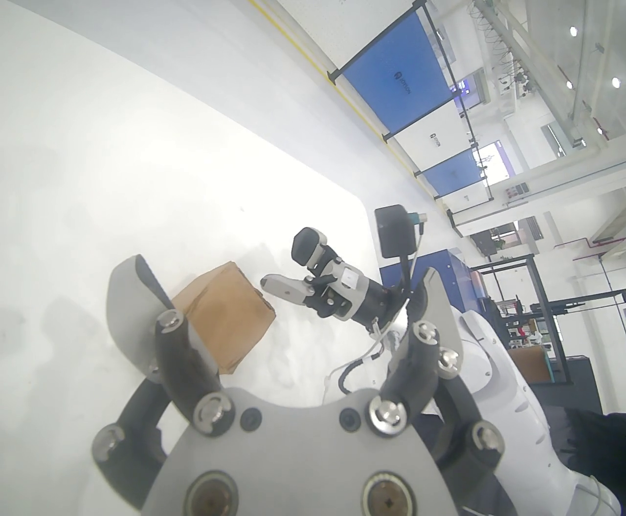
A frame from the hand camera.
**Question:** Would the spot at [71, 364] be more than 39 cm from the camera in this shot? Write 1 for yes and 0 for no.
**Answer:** 0

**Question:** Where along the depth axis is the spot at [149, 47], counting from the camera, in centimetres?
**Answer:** 109.7 cm

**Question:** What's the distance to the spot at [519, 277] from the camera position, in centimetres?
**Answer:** 364.6 cm

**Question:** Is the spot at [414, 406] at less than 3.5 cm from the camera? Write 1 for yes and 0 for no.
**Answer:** 0

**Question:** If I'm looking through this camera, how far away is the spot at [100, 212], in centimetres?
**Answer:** 24.0 cm

